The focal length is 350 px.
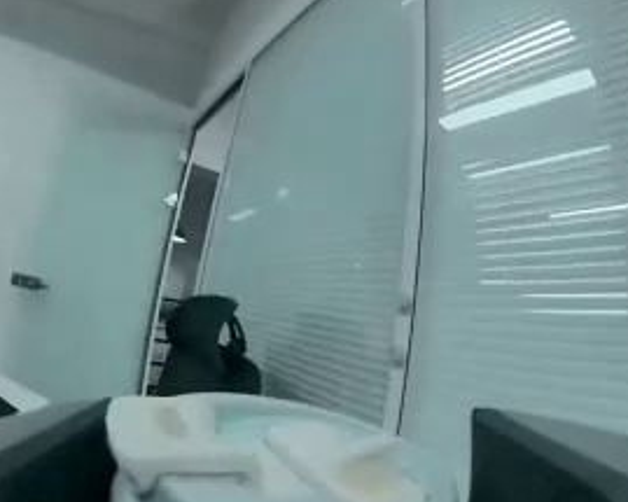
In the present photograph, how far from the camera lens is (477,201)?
578 mm

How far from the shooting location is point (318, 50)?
1.15m

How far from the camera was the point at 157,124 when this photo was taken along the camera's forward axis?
2.25m

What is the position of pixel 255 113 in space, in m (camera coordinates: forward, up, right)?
(1.455, 0.599, -0.250)

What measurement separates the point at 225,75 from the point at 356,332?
5.982 ft

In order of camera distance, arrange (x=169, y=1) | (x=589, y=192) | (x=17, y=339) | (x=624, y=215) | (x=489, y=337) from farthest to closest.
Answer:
1. (x=169, y=1)
2. (x=17, y=339)
3. (x=489, y=337)
4. (x=589, y=192)
5. (x=624, y=215)

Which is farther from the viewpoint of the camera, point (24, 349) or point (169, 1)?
point (169, 1)

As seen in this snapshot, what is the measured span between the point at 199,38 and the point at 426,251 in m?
2.74

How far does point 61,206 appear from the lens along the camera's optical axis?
1.86 meters

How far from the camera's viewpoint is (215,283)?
4.441 feet

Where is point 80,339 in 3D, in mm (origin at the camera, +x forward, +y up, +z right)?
(1882, -554, -1424)

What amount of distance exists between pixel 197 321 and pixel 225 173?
2.976 ft

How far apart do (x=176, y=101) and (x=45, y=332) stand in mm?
1796

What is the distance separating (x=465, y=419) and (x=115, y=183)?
7.508ft

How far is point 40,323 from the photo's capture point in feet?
5.74

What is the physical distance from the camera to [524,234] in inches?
19.75

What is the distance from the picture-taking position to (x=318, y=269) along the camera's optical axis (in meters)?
0.88

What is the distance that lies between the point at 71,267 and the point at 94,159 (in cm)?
70.2

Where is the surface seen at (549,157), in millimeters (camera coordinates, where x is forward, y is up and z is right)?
(488, 143, 369)

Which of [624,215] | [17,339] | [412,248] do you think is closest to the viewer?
[624,215]

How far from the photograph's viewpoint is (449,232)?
61.1 cm

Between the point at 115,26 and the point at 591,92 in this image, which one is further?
the point at 115,26

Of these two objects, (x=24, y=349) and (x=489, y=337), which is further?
(x=24, y=349)
